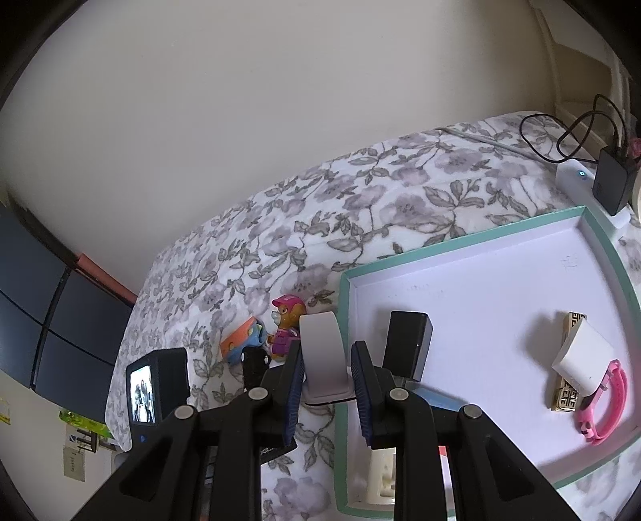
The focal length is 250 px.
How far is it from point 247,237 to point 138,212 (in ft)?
1.97

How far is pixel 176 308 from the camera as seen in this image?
0.48m

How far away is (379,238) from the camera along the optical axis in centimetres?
28.3

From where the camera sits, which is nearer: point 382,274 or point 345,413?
point 345,413

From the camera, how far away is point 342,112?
0.39 meters

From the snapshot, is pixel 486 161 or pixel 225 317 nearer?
pixel 486 161

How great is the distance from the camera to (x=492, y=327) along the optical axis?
6.83 inches

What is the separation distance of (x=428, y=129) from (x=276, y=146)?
0.31 meters

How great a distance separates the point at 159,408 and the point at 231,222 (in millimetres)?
499

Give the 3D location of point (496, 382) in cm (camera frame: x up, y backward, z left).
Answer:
(-8.0, -15.0, -13.7)

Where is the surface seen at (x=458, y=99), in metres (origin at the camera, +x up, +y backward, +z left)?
(0.344, -0.317, -0.252)

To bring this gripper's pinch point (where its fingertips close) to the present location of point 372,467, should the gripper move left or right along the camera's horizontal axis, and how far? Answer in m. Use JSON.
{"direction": "right", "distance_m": 0.034}

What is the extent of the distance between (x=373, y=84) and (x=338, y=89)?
0.211ft

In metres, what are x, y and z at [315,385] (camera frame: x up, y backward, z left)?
(-0.048, -0.109, 0.004)

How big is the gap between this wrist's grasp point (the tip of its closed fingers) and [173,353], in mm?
109

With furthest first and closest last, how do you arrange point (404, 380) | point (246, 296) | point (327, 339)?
point (246, 296) > point (404, 380) > point (327, 339)

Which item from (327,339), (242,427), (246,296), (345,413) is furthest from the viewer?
(246,296)

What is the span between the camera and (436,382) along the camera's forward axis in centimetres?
17.8

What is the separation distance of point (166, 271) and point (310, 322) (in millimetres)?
719

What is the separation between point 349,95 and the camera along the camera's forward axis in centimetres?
35.8

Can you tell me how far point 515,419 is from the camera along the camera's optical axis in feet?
0.41

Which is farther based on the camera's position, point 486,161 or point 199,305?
point 199,305

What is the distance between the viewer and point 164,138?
0.45 metres

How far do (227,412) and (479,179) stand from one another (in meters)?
0.34

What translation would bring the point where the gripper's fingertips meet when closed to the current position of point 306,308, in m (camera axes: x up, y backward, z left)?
(0.006, -0.164, 0.023)

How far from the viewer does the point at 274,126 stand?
0.43 metres

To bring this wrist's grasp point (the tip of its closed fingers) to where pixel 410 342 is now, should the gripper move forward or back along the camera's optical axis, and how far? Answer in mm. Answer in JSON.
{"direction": "forward", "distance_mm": 41}
